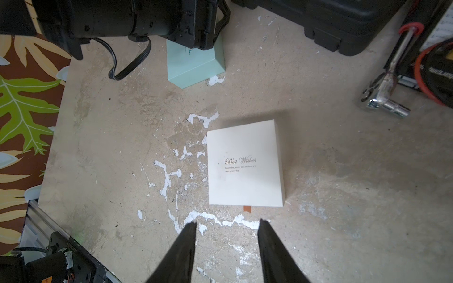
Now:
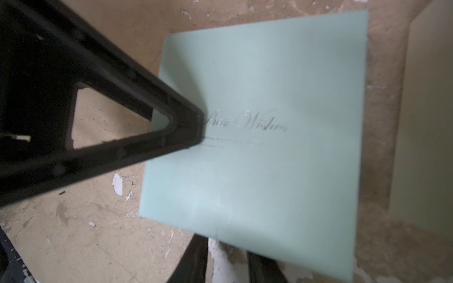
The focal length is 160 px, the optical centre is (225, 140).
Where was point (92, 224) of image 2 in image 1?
[132, 236]
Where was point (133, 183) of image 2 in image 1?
[146, 212]
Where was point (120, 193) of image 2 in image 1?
[141, 218]
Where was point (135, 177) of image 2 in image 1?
[146, 209]
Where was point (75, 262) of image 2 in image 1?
[127, 256]
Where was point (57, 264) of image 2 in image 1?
[120, 260]
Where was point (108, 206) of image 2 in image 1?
[137, 225]
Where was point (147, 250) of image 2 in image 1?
[155, 239]
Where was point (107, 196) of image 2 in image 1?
[136, 221]
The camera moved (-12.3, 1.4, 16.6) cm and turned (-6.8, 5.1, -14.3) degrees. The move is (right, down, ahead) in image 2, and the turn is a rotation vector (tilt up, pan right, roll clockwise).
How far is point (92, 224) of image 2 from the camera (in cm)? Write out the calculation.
Same point in image 1: (132, 236)
Lens distortion: small, but non-square pixels can throw off triangulation
Depth by eye ≈ 14.0 cm
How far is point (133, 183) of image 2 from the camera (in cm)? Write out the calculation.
Same point in image 1: (146, 212)
Lens distortion: small, but non-square pixels can throw off triangulation
Depth by eye ≈ 13.0 cm
